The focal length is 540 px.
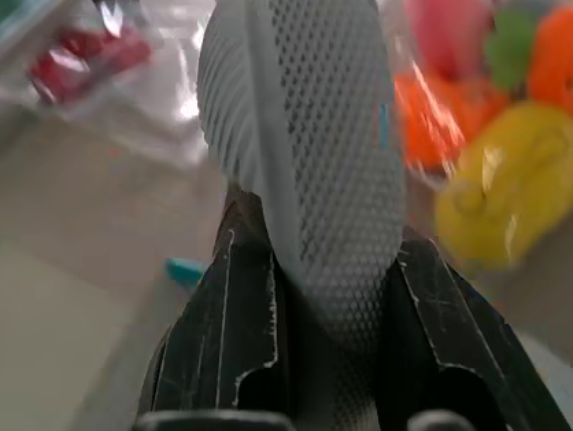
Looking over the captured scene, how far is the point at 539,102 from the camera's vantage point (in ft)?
0.92

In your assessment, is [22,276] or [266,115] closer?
[266,115]

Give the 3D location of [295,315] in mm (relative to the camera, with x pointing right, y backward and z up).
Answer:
(1, -71, -13)

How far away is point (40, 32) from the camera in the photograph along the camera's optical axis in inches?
14.83

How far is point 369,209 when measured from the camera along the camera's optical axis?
0.224ft

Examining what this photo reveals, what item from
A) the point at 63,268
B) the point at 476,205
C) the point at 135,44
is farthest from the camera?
the point at 135,44

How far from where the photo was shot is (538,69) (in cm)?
27.7

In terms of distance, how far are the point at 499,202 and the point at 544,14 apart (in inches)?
3.92

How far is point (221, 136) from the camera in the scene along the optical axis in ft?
0.25

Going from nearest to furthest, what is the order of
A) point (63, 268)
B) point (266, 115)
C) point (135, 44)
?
point (266, 115), point (63, 268), point (135, 44)

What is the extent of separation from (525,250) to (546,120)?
6.6 cm

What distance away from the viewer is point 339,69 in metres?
0.07

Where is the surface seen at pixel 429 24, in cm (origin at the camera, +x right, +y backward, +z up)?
(7.9, -29.9, 10.5)

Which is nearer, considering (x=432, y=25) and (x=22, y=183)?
(x=432, y=25)

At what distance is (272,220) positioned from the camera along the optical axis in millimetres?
68

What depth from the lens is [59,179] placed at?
381mm

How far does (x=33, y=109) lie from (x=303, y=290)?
0.42 metres

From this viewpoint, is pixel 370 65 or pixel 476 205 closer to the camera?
pixel 370 65

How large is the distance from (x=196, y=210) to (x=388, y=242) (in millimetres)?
284

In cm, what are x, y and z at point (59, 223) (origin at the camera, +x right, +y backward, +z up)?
(-15.1, -36.0, -0.5)

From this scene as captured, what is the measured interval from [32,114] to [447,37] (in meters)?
0.31

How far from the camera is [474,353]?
61mm
